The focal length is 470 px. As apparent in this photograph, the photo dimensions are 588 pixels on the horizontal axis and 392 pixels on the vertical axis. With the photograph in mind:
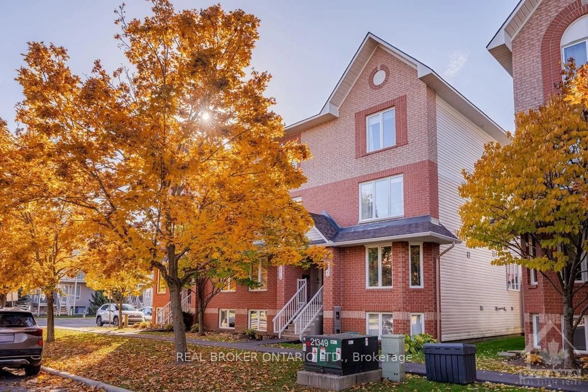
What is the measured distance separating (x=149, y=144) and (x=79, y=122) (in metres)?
2.15

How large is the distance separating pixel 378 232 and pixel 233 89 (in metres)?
8.75

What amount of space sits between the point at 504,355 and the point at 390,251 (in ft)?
18.3

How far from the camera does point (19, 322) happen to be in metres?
12.5

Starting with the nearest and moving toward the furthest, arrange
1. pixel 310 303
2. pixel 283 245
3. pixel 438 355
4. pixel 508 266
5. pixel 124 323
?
pixel 438 355
pixel 283 245
pixel 310 303
pixel 508 266
pixel 124 323

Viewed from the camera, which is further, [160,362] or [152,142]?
[160,362]

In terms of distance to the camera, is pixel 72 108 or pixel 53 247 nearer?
pixel 72 108

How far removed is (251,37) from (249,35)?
6 centimetres

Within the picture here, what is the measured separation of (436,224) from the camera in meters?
18.0

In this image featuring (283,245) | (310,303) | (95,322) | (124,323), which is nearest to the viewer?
(283,245)

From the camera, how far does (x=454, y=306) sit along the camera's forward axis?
19000 millimetres

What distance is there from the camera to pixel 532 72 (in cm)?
1560

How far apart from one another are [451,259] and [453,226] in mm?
1345

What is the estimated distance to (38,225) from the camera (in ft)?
57.2

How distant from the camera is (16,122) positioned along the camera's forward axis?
41.2 feet

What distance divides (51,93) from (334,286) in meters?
12.6

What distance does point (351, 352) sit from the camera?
10148 mm

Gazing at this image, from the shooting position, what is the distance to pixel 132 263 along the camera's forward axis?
13227 millimetres

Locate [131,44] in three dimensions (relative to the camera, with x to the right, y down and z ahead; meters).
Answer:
(-4.27, -3.99, 12.39)

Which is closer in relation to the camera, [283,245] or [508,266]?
[283,245]

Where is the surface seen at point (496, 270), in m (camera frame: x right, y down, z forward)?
(9.72, 3.55, 22.55)

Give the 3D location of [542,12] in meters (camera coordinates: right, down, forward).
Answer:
(8.37, -6.19, 15.88)

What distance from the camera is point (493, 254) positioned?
48.6ft
